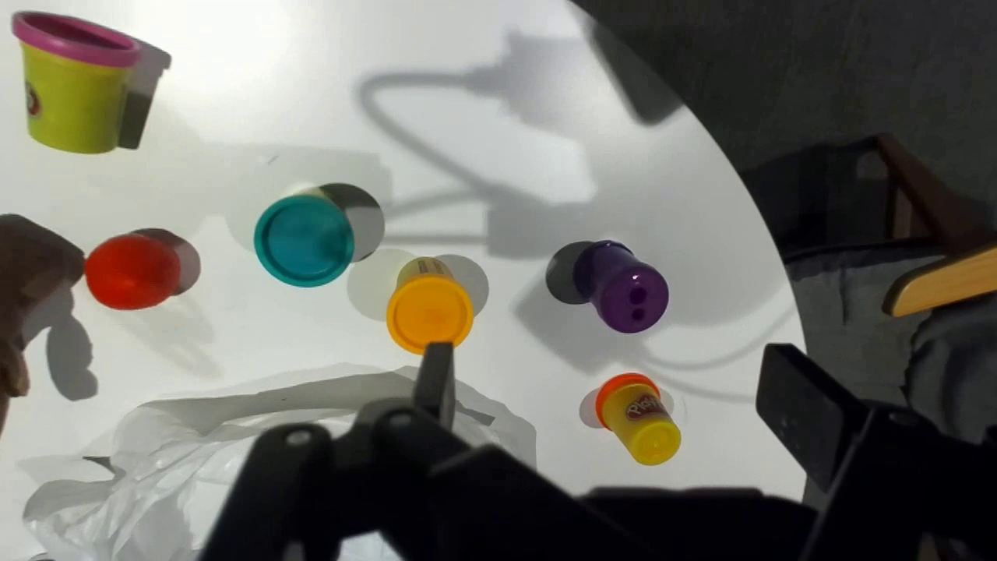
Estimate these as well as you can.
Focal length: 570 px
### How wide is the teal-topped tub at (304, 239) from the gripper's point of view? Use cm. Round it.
5 cm.

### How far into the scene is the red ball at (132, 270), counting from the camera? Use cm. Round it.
30 cm.

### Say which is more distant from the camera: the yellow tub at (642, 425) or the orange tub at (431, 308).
The yellow tub.

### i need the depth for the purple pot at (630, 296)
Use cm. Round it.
36 cm.

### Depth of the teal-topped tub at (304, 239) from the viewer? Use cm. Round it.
31 cm.

